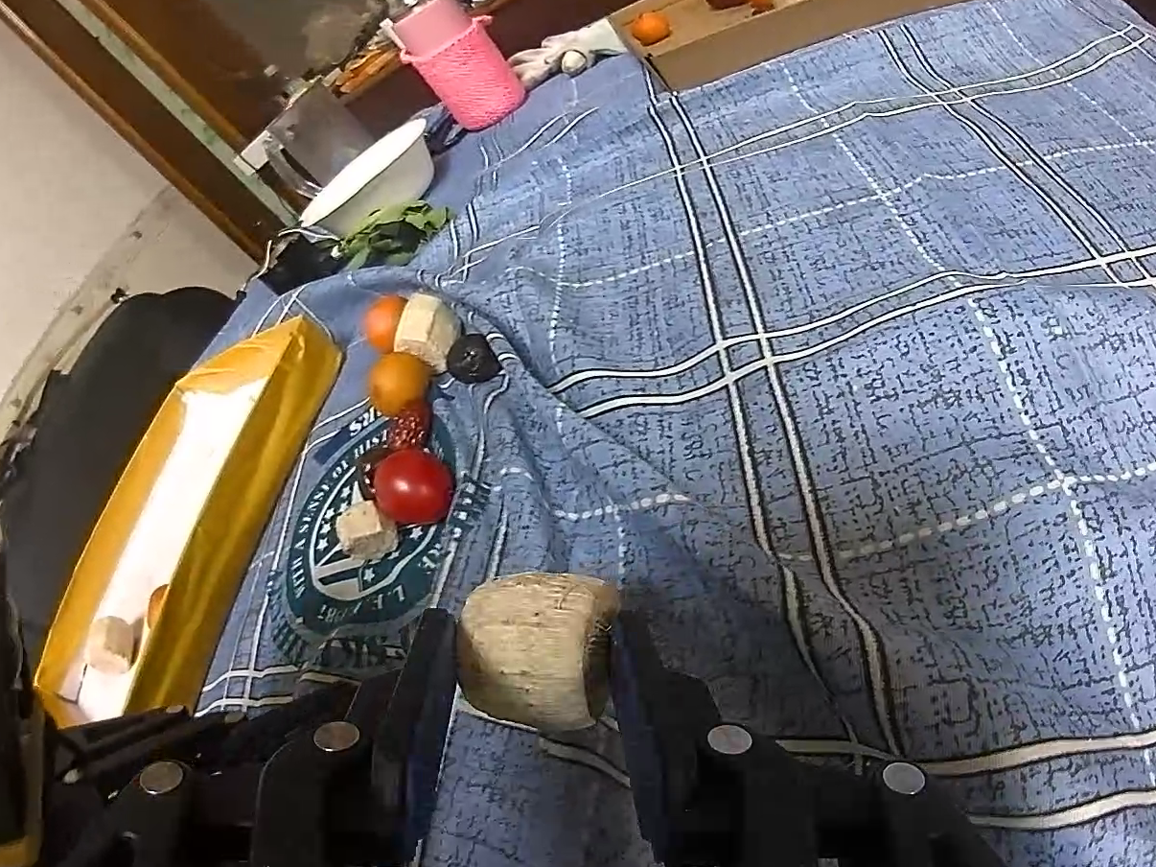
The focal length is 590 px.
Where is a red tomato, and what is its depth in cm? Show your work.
Position in the image: (414, 485)
Opposite edges: (373, 486), (453, 486)
Size in pixels = 453 − 373 = 80 px
Actual size ≈ 3.2 cm
Distance from the camera = focal length × actual size / size in pixels = 590 × 3.2 / 80 = 23.6 cm
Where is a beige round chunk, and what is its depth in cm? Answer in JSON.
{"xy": [538, 662], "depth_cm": 11.1}
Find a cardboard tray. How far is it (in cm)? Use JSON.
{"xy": [807, 21], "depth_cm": 28.0}
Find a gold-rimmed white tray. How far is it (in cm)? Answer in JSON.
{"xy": [214, 525], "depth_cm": 28.8}
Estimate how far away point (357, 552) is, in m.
0.235
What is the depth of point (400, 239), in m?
0.401
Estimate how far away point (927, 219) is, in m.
0.174
